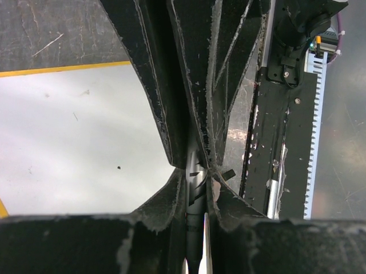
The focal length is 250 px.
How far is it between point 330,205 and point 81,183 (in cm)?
41.6

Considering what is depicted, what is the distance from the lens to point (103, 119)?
32.0cm

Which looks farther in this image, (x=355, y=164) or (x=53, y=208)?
(x=355, y=164)

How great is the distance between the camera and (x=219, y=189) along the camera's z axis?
0.10 metres

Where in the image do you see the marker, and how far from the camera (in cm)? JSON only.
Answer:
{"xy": [194, 172], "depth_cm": 10.9}

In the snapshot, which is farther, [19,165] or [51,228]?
[19,165]

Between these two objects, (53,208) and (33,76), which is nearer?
(53,208)

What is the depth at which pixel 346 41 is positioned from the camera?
1.558 ft

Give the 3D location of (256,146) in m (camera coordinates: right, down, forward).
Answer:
(0.135, 0.018, 0.445)

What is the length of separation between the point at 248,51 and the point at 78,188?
0.23 metres

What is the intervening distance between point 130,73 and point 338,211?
430mm

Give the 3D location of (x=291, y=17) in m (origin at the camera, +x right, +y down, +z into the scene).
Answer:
(0.171, -0.189, 0.377)

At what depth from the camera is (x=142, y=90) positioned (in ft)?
1.17

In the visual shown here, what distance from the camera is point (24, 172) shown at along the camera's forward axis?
0.25m

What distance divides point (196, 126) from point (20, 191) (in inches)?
8.54

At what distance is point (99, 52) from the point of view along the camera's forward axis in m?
0.47

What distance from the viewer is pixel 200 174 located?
0.11 meters

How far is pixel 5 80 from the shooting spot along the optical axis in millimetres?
278
